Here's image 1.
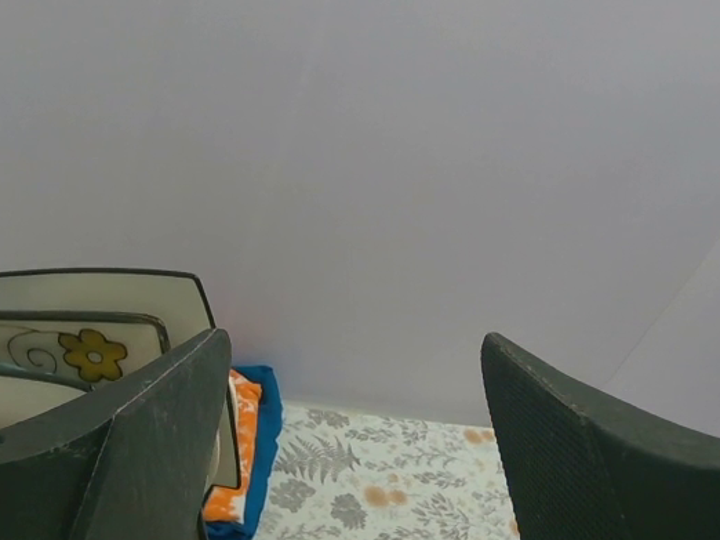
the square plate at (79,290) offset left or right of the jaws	left 20.5 cm
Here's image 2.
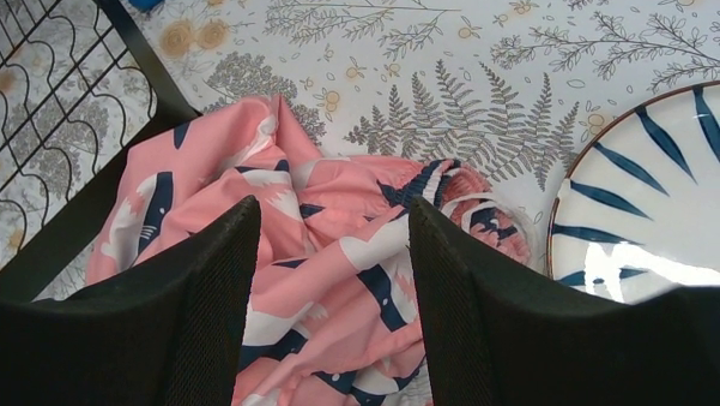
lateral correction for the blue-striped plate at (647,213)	right
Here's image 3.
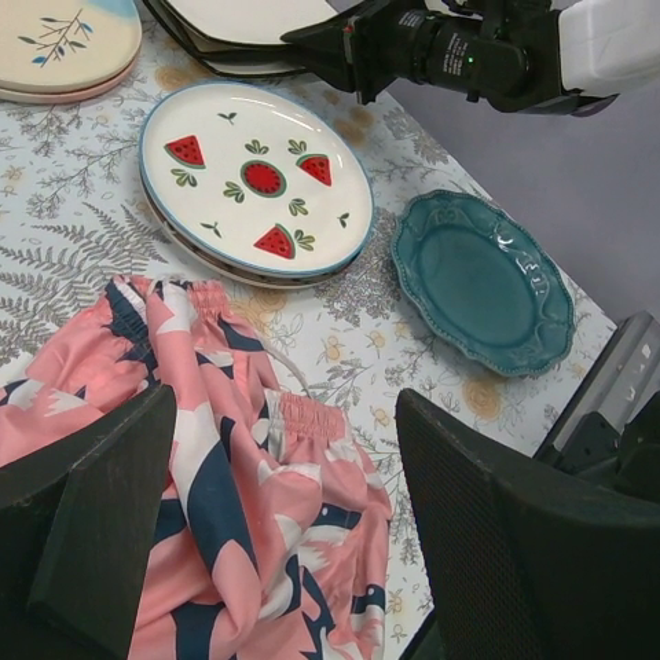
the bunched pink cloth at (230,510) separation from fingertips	10.2 cm
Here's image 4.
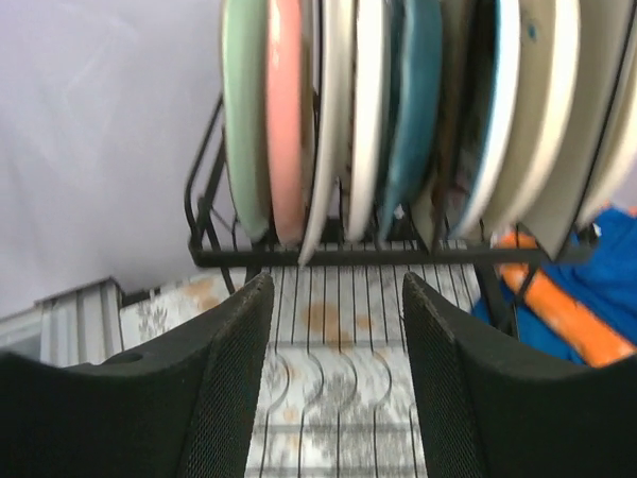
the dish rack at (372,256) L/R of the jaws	right
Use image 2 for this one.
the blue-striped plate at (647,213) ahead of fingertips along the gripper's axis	5.9 cm
